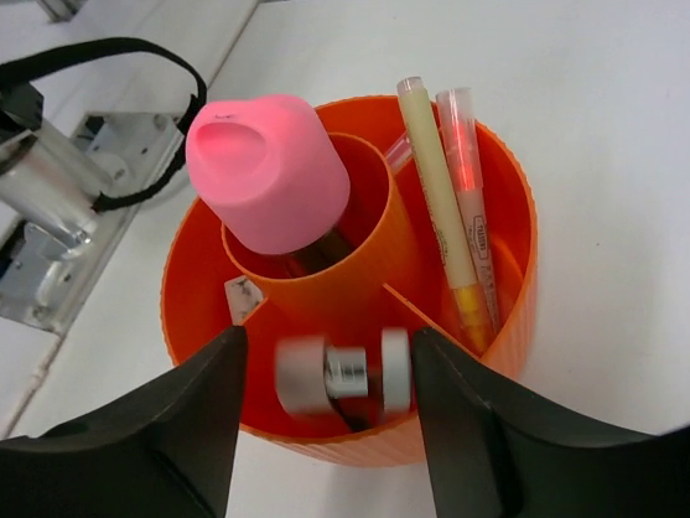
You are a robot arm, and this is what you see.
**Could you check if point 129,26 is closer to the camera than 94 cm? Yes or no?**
yes

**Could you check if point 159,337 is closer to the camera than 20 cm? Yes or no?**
no

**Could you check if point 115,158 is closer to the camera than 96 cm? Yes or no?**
yes

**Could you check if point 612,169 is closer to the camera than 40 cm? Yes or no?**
yes

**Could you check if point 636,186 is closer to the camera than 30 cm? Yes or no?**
yes

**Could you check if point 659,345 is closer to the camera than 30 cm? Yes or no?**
yes

